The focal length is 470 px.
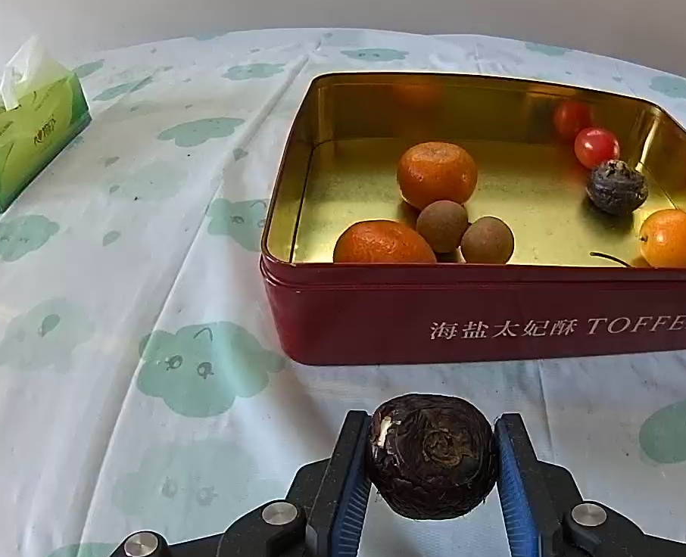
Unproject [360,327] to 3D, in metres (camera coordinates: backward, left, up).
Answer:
(-0.164, -0.006, -0.017)

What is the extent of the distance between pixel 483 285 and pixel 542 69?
382 millimetres

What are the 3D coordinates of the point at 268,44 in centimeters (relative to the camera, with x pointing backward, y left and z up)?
(-48.0, 9.5, 26.4)

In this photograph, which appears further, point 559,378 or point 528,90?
point 528,90

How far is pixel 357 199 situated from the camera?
0.837ft

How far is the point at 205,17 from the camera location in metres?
0.635

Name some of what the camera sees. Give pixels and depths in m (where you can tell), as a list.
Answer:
- dark wrinkled fruit (431, 456): 0.098 m
- red toffee tin (528, 315): 0.155 m
- green tissue pack (10, 133)

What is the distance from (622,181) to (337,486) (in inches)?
9.27

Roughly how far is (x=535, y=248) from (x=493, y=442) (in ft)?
0.477

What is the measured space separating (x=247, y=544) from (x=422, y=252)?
133 mm

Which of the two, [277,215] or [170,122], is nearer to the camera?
[277,215]

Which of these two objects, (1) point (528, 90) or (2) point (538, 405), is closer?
(2) point (538, 405)

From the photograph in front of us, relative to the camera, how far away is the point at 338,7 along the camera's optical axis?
596 millimetres

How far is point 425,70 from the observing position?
40.4 centimetres

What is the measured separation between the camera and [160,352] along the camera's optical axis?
7.44 inches

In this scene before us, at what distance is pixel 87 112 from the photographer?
366 millimetres

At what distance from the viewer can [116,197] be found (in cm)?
27.8

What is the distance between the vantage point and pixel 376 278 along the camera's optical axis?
148mm
